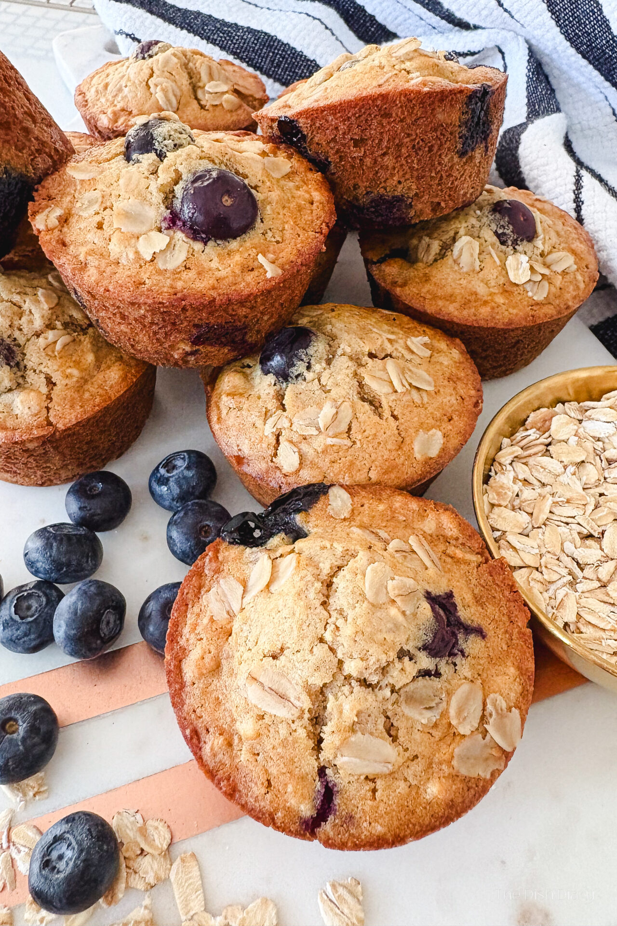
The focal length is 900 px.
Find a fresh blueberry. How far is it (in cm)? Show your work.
Pixel: (73, 863)
Edges: (45, 909), (101, 817)
Size in pixels = √((101 - 45)² + (909 - 817)²) = 108 px
Physical size ≈ 1.9 cm
Depth = focal length × physical size / size in pixels = 900 × 1.9 / 108 = 15.8 cm
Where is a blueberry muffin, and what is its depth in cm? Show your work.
Pixel: (352, 665)
Edges: (196, 565), (504, 765)
Size in pixels = √((504 - 196)² + (765 - 565)²) = 367 px
Physical size ≈ 6.4 cm
Depth = focal length × physical size / size in pixels = 900 × 6.4 / 367 = 15.7 cm
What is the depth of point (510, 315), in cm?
21.2
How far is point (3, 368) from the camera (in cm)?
19.1
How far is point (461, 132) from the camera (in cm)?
19.1
